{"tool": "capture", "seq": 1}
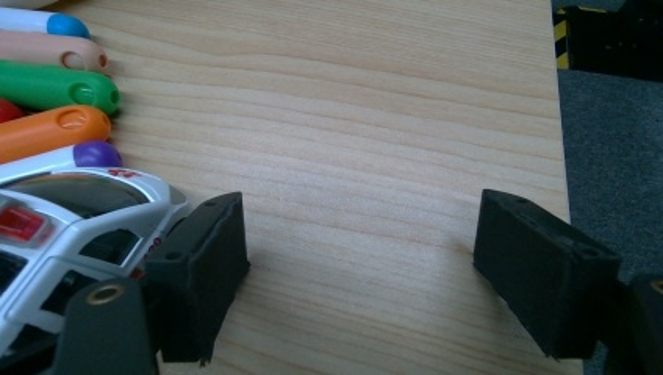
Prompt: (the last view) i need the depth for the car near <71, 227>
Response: 7.2 centimeters

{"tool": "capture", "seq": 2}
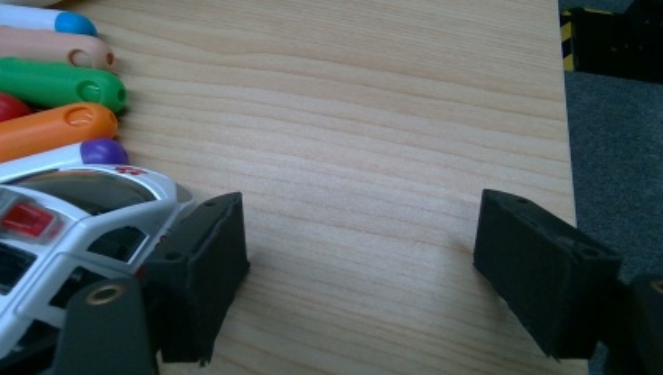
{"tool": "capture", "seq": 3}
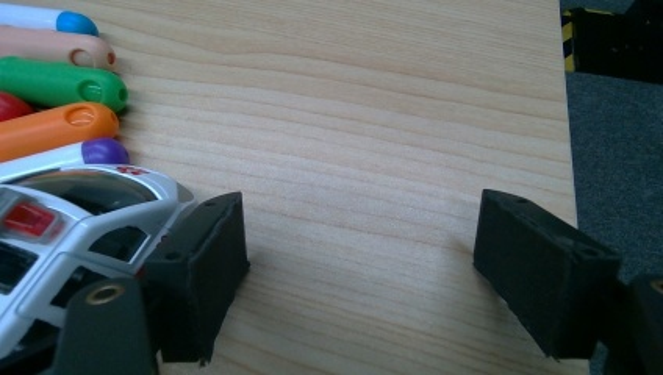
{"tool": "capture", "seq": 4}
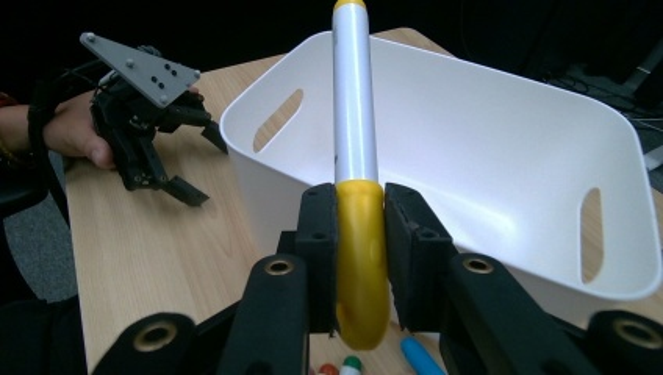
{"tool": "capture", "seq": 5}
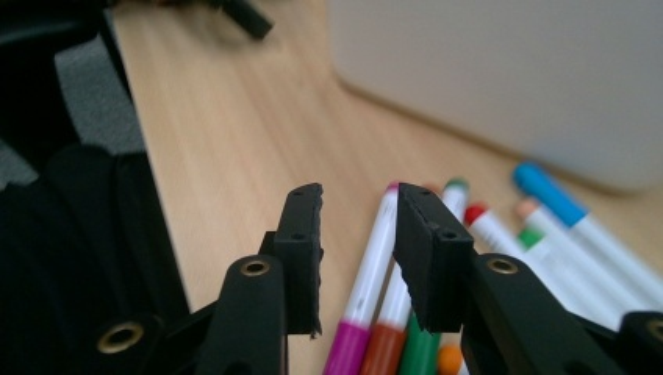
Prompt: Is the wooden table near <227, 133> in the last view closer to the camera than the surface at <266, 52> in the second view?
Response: no

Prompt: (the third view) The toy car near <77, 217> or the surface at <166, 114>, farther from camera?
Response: the surface at <166, 114>

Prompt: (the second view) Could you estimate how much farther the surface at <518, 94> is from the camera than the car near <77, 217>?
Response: 6.7 centimeters

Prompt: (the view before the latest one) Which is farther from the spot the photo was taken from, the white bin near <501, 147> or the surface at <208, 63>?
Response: the surface at <208, 63>

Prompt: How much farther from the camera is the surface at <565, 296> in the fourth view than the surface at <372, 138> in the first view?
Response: 3.4 centimeters

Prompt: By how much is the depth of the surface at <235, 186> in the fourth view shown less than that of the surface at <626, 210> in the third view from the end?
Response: 36.7 centimeters

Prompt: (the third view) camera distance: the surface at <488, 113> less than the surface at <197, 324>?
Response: no

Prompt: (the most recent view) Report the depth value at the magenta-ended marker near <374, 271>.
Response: 18.2 centimeters

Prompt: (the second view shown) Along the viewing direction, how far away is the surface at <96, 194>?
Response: 8.4 centimeters

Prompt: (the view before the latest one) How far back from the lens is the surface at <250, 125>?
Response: 25.3 centimeters

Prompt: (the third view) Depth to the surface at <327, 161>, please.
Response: 12.4 centimeters

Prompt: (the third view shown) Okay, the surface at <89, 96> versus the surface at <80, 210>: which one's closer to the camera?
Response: the surface at <80, 210>

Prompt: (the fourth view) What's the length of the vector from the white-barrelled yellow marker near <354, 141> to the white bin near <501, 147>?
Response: 25.8 centimeters

